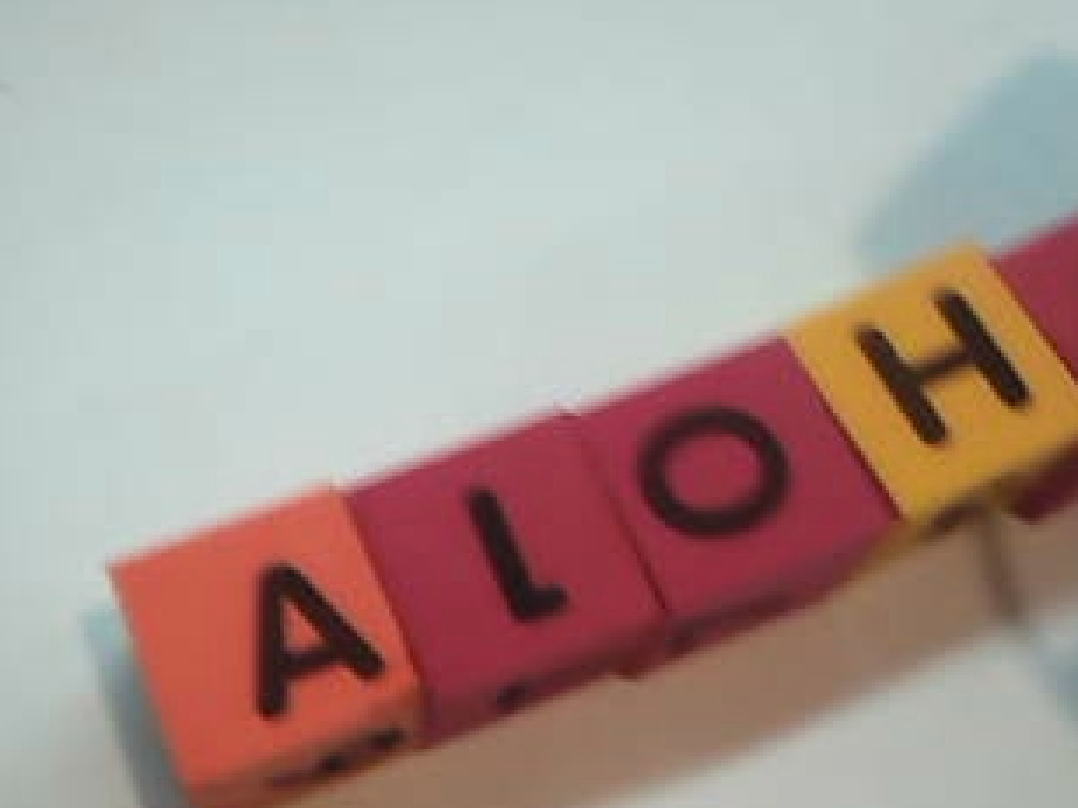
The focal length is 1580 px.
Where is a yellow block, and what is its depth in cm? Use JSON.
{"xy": [939, 379], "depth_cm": 32.9}
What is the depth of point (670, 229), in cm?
40.4
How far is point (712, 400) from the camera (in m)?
0.331
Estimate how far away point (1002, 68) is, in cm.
42.2
